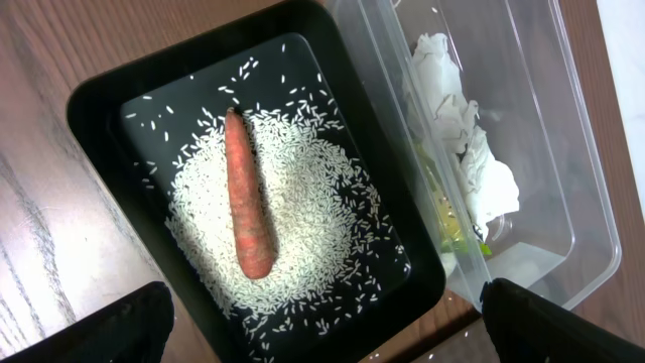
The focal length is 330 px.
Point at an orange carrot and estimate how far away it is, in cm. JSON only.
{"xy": [254, 250], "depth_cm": 25.0}
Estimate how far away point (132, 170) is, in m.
0.24
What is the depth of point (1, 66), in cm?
21.4
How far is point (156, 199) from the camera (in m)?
0.24
